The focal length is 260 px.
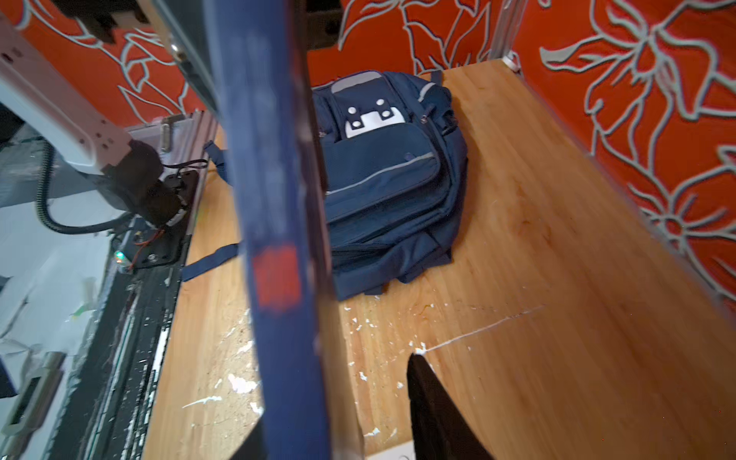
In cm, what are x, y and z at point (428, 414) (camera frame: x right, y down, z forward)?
(1.9, 4.9, 7.0)

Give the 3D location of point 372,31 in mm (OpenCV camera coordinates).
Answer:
(30, -411, 595)

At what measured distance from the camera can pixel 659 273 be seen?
341 mm

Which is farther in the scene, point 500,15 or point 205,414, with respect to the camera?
point 500,15

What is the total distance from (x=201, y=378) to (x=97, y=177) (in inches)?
11.21

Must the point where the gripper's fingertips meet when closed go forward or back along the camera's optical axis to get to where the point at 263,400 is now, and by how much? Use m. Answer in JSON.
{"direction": "back", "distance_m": 0.052}

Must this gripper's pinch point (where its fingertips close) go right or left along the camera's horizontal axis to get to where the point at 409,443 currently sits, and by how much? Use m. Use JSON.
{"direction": "right", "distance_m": 0.053}

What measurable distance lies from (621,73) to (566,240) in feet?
0.886

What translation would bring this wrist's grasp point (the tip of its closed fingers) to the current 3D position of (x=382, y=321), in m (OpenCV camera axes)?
(0.033, 0.077, 0.255)

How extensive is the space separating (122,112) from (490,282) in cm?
89.0

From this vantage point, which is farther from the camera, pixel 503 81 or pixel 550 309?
pixel 503 81

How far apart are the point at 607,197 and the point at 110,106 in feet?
3.440

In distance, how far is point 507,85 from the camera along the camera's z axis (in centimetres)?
58.2

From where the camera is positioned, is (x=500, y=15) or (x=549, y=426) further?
(x=500, y=15)

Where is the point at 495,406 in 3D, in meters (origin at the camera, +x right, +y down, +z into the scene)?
(0.153, 0.194, 0.289)

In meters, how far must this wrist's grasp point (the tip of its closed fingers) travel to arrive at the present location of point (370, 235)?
0.261

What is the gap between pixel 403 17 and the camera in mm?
584

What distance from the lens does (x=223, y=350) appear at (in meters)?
0.353

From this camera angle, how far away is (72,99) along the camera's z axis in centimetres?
30.2

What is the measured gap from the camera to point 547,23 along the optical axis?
20.56 inches

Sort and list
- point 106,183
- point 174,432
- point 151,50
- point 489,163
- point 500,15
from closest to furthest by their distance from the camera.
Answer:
point 174,432 < point 106,183 < point 489,163 < point 151,50 < point 500,15

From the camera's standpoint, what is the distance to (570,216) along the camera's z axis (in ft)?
1.302

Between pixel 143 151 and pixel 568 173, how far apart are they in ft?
2.252

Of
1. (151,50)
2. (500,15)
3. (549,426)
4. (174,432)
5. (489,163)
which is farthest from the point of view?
(500,15)

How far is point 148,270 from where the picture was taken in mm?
436

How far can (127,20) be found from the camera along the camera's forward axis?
0.338 ft

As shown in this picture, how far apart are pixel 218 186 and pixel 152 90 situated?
32.4cm
